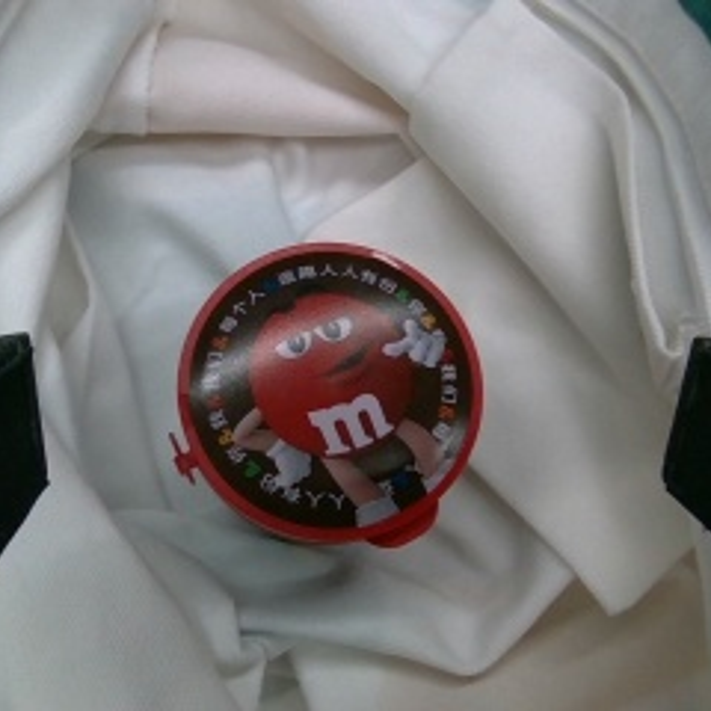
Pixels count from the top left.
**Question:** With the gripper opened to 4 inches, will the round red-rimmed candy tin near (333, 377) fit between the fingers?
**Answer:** Yep.

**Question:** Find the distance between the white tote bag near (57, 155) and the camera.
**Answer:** Its depth is about 7.3 inches.

